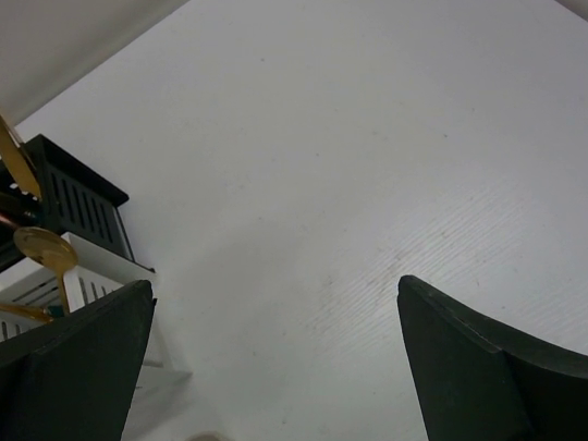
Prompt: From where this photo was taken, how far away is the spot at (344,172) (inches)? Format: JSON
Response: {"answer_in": 16.7}

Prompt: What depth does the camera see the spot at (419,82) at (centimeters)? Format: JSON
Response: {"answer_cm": 44.0}

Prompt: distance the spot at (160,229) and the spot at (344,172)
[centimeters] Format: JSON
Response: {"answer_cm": 20.3}

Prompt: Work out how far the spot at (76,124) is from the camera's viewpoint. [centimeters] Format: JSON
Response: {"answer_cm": 55.6}

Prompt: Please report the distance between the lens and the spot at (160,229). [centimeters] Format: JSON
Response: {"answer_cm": 45.9}

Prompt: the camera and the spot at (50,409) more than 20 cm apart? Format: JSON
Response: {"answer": false}

